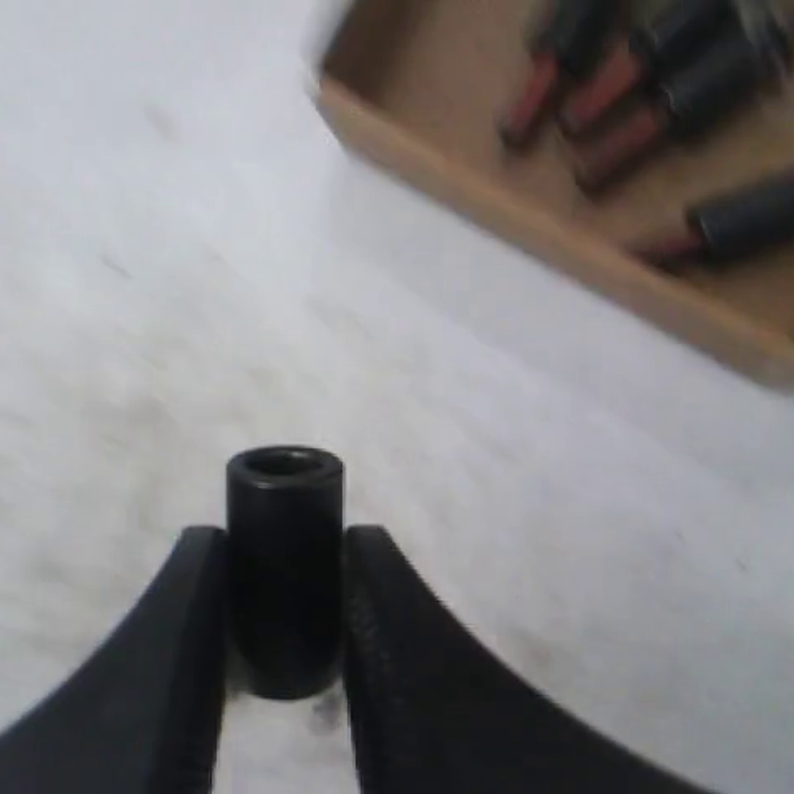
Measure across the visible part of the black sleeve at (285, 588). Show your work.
Physical span ~ 3.5 cm
Endpoints: (285, 445), (285, 700)
Span in the image = 700 - 445 = 255 px
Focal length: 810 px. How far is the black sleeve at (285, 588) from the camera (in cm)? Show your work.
Distance from the camera = focal length * physical span / span in the image = 810 * 3.5 / 255 = 11.1 cm
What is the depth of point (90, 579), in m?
0.332
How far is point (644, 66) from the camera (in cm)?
27.5
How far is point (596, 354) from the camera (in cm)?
28.2
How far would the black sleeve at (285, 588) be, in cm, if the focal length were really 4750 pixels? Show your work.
Distance from the camera = focal length * physical span / span in the image = 4750 * 3.5 / 255 = 65.2 cm
